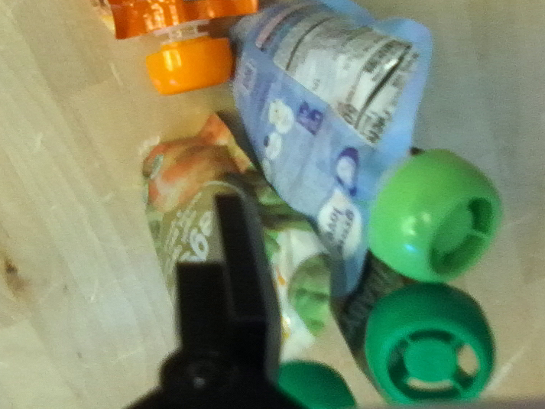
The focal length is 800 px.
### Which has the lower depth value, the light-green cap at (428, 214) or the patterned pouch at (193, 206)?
The light-green cap.

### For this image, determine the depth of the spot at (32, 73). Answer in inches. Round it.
12 inches.

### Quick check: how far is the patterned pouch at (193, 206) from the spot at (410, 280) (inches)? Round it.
4 inches.

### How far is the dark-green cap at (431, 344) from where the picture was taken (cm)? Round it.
21 centimeters.

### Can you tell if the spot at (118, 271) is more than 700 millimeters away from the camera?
No.

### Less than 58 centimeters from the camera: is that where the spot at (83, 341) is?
Yes.

